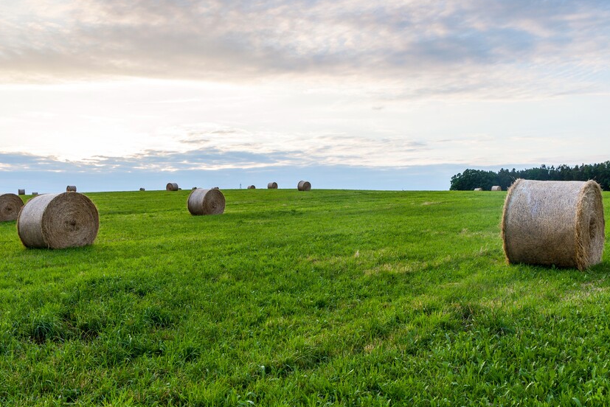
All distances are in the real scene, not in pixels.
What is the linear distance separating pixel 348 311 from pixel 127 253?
878 centimetres

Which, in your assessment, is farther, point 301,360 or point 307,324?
point 307,324

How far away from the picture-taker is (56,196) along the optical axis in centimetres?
1652

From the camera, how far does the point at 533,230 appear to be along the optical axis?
11.6 metres

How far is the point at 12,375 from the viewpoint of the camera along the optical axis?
5.81 metres

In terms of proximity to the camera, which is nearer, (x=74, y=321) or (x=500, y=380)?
(x=500, y=380)

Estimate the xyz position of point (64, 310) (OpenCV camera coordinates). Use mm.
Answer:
(-4246, 1896, 7855)

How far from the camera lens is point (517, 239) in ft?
38.9

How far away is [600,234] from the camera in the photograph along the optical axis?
12.7 metres

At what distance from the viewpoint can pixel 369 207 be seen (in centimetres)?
3225

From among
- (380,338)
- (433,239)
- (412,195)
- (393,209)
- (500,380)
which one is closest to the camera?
(500,380)

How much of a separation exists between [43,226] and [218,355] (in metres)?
12.2

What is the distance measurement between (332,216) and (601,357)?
2013 centimetres

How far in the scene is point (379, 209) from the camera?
30.5 meters

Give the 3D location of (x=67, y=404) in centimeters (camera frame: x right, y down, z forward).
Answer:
(-281, 238, 527)

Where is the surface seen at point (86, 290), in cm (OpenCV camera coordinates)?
(-442, 176, 902)

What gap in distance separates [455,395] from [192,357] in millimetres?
3532

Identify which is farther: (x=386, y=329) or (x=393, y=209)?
(x=393, y=209)

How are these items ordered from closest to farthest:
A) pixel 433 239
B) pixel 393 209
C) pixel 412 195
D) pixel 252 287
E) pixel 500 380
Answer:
pixel 500 380 < pixel 252 287 < pixel 433 239 < pixel 393 209 < pixel 412 195

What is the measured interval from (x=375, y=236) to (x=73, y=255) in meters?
10.5

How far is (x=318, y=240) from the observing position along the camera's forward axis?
52.9ft

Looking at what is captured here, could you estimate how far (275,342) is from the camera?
22.5 feet

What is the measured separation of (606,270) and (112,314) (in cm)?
1126
